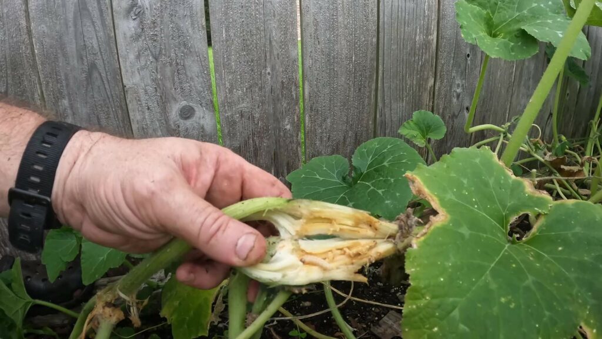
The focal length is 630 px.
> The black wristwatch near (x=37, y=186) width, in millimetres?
20
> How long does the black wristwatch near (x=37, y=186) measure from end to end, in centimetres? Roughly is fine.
7
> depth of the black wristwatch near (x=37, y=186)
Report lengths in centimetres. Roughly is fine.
34
